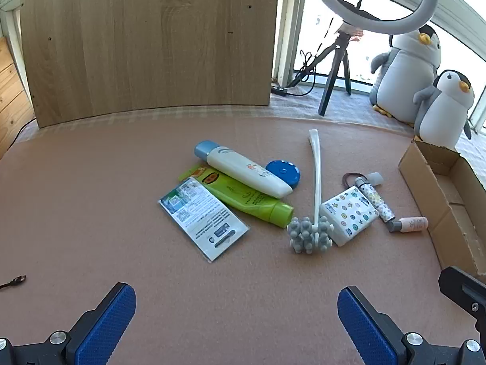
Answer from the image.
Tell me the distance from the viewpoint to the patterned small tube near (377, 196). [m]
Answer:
Close to 0.315 metres.
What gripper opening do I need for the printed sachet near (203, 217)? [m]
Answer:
That'd be about 0.055 metres.
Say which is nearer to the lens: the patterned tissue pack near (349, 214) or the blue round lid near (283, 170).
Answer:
the patterned tissue pack
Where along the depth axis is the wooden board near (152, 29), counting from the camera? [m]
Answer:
The wooden board near (152, 29) sits about 0.335 metres away.
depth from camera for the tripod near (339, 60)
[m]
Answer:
I'd estimate 0.406 metres.
